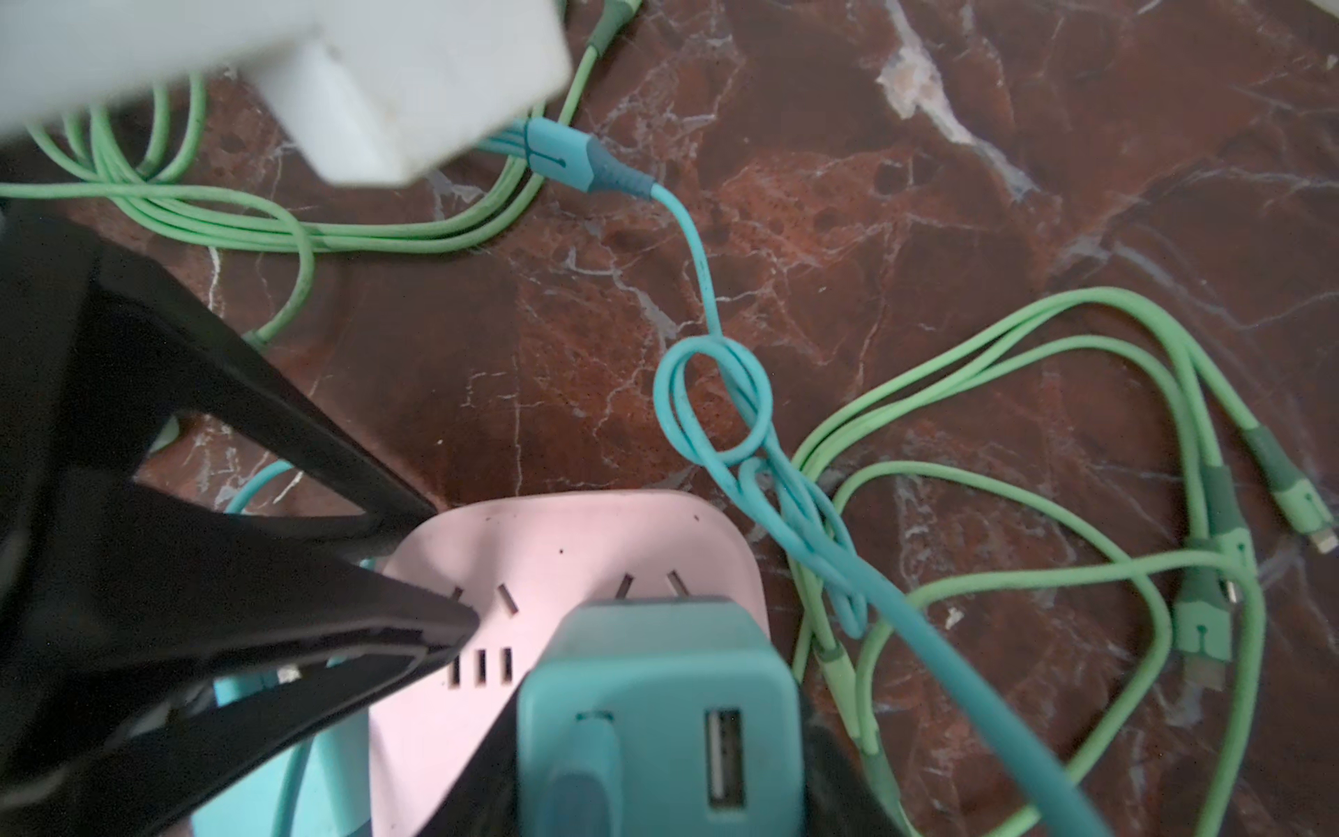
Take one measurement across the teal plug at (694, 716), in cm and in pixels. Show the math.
True span ≈ 4.0 cm
Endpoints: (517, 716), (800, 716)
Span in pixels = 800 − 517 = 283 px
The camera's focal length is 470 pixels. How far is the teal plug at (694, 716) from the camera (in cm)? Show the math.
Distance from the camera = focal length × true span ÷ span in pixels = 470 × 4.0 ÷ 283 = 6.6 cm
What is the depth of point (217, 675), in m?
0.06
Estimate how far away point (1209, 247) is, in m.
0.15
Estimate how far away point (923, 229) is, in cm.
15.7
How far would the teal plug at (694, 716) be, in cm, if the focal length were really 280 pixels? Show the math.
Distance from the camera = focal length × true span ÷ span in pixels = 280 × 4.0 ÷ 283 = 4.0 cm
